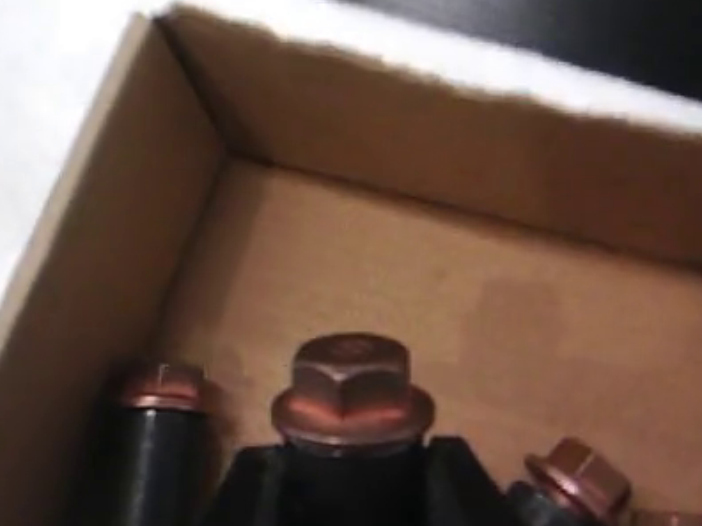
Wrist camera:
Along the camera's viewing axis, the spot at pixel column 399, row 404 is 0.103 metres out.
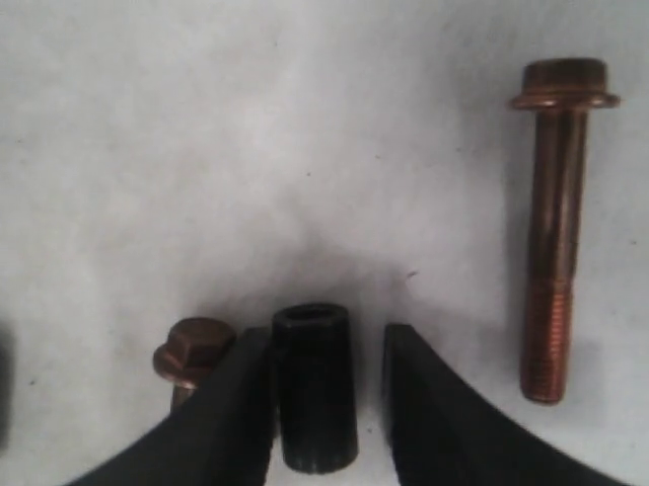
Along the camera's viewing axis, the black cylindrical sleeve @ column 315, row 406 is 0.107 metres out.
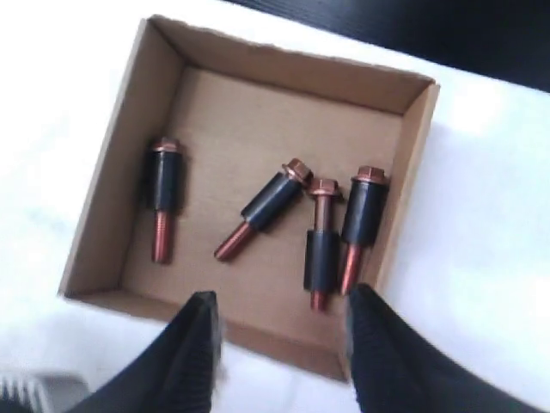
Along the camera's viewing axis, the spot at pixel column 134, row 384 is 0.074 metres out.
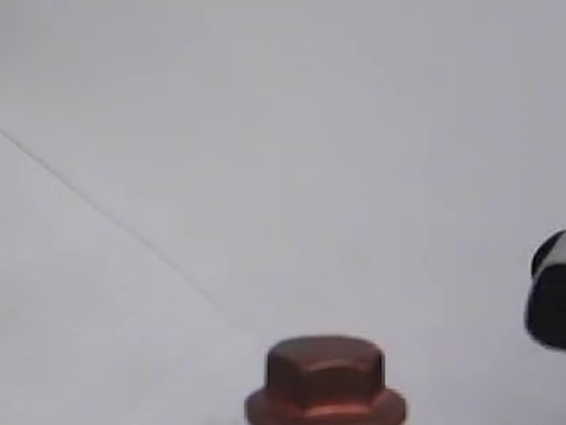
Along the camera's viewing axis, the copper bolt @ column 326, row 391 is 0.107 metres out.
